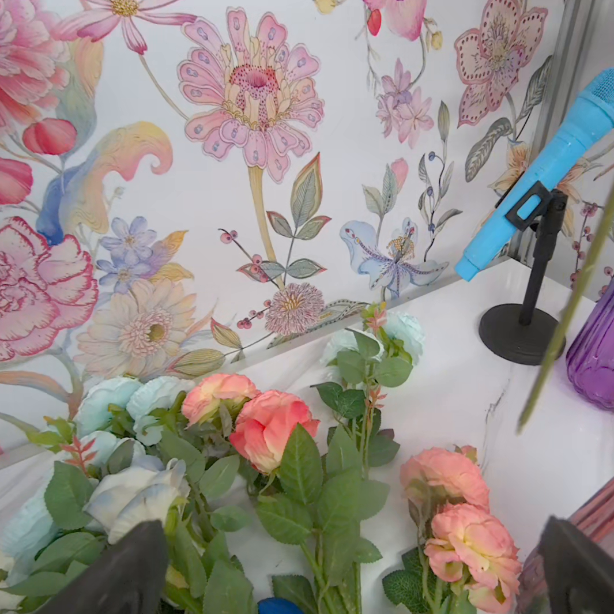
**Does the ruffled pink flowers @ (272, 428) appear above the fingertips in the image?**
yes

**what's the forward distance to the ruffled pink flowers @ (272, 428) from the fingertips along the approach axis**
19.2 centimetres

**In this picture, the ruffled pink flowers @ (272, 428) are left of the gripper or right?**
left

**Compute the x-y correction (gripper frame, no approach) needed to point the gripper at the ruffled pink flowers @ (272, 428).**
7.0 centimetres to the left and 13.2 centimetres down

